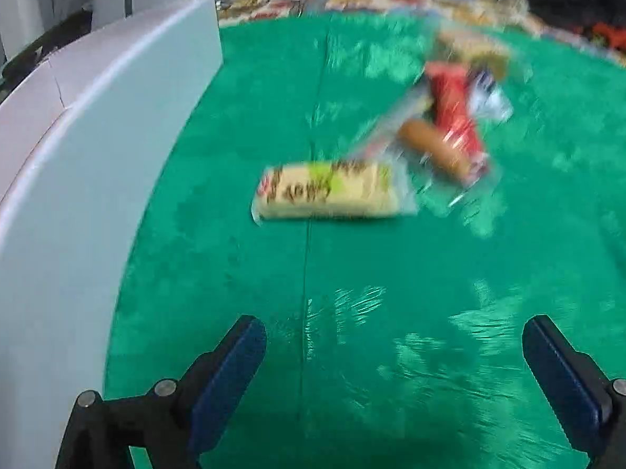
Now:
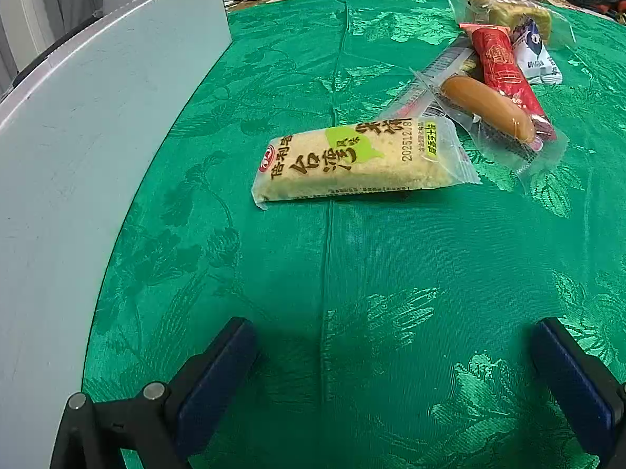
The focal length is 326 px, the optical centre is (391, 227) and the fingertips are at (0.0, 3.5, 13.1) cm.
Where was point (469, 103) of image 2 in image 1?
[419, 146]
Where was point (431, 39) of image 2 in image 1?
[399, 75]
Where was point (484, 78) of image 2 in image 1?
[436, 120]
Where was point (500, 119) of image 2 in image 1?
[442, 160]
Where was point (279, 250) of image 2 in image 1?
[271, 256]
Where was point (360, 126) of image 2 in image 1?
[334, 164]
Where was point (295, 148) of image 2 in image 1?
[285, 178]
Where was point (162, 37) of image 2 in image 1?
[169, 66]
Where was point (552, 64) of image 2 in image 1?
[502, 102]
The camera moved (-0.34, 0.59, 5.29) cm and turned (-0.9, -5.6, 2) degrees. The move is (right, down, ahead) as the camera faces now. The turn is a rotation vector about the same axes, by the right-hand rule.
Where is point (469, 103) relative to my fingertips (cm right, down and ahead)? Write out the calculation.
Match in image 1: (419, 146)
Lens distortion: too large to triangulate
Depth ≈ 15.9 cm
Right of the camera ≈ 4.1 cm
Down from the camera ≈ -6.5 cm
Offset = (right, down, depth) − fingertips = (4.1, -6.5, 15.9) − (0.0, 3.5, 13.1) = (4.1, -10.0, 2.8) cm
Between the fingers? no
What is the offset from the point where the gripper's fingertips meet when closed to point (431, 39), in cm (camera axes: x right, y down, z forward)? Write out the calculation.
Match in image 1: (399, 75)
Lens distortion: too large to triangulate
Depth ≈ 27.3 cm
Right of the camera ≈ 3.8 cm
Down from the camera ≈ -17.9 cm
Offset = (right, down, depth) − fingertips = (3.8, -17.9, 27.3) − (0.0, 3.5, 13.1) = (3.8, -21.4, 14.2) cm
Between the fingers? no
